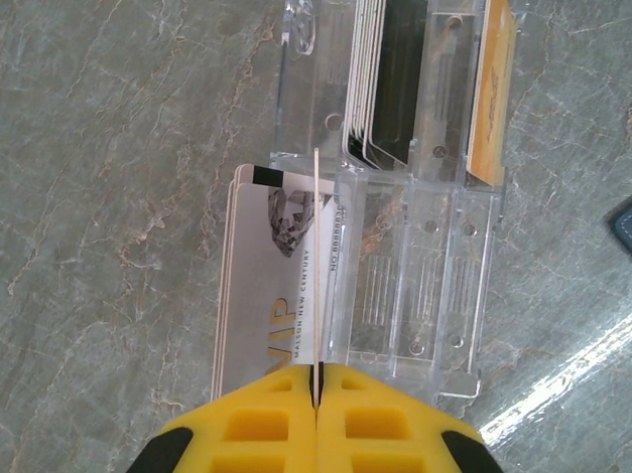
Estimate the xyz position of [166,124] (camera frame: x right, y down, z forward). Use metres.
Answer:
(-0.088, -0.066, 0.232)

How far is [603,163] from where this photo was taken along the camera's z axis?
8.20 inches

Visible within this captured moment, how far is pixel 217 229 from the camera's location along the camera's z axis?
23.2cm

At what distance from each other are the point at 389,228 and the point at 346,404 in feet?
0.51

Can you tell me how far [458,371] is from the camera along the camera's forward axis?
221 mm

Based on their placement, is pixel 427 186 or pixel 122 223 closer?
pixel 427 186

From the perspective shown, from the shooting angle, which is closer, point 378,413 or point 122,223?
point 378,413

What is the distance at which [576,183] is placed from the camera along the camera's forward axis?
0.21 metres

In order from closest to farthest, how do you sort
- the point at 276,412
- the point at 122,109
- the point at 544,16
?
the point at 276,412 → the point at 544,16 → the point at 122,109

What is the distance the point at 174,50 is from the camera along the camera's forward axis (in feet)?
0.75

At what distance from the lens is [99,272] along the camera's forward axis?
24.0 centimetres

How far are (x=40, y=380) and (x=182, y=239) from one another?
13.4 centimetres

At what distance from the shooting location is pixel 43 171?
24.1 centimetres

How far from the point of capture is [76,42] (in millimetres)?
235

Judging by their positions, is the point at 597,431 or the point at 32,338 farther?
the point at 32,338

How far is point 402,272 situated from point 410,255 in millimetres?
10

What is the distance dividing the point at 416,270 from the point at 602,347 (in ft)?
0.35

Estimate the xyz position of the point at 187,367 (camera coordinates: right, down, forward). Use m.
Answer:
(-0.077, 0.080, 0.237)

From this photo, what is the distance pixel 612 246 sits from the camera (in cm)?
20.9

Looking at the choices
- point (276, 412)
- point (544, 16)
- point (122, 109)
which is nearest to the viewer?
point (276, 412)

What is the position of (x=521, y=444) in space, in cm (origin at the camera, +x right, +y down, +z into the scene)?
(11.5, 11.6, 22.0)

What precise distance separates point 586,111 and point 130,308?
0.28m

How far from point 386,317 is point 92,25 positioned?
0.802 ft
